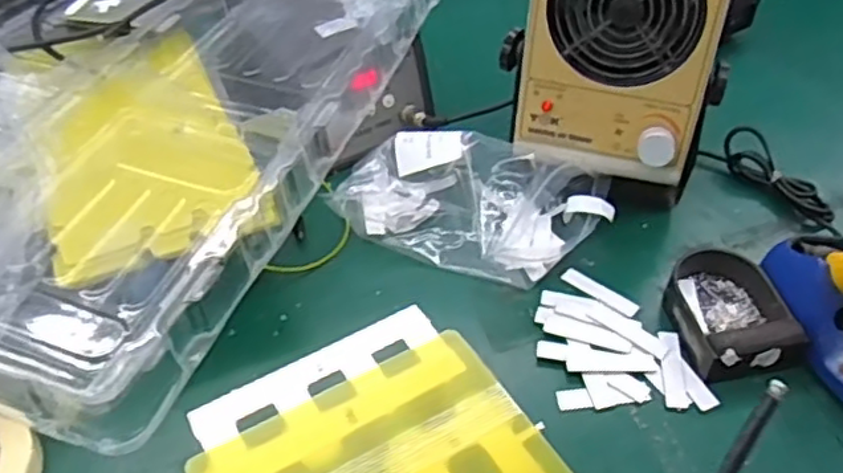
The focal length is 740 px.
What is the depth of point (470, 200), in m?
0.582
